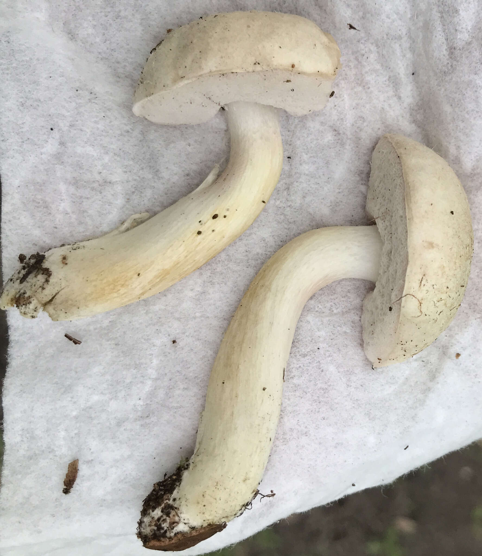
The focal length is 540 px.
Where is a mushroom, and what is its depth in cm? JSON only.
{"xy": [271, 318], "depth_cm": 15.3}
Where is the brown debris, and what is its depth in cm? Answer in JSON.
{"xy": [70, 476], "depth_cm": 16.6}
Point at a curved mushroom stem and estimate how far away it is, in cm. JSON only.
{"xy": [251, 388], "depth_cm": 14.9}
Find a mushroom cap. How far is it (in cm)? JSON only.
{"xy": [415, 249], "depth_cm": 12.9}
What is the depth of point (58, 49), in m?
0.156
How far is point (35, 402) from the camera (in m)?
0.166
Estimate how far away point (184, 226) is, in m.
0.148
